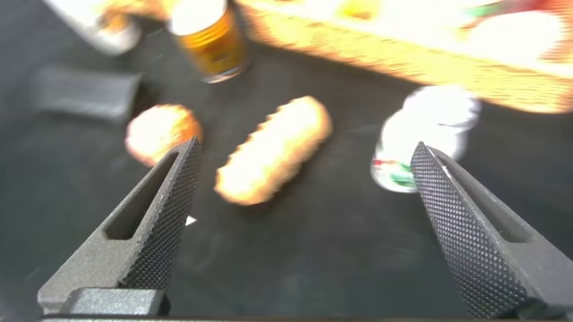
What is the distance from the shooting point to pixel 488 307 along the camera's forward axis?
2.85 inches

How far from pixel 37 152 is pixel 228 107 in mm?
302

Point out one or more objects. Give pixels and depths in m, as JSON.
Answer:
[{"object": "roll", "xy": [273, 148], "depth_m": 0.323}]

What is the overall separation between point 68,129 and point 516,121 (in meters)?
0.591

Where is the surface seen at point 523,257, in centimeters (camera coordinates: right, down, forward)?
(5.6, 2.2, 6.8)

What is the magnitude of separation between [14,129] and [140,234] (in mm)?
547

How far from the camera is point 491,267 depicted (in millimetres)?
71

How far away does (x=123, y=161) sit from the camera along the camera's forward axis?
396mm

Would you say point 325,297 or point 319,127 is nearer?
point 325,297

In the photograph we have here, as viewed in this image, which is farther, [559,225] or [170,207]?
[559,225]

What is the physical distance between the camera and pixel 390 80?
361mm

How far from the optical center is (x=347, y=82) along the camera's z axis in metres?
0.373

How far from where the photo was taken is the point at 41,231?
38.0cm

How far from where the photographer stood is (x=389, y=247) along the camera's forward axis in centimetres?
29.5

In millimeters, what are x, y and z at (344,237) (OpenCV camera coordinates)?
(63, 78, 307)

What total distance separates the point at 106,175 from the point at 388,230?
0.364m

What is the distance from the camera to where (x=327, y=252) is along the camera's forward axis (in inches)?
12.00

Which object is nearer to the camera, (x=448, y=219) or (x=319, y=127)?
(x=448, y=219)
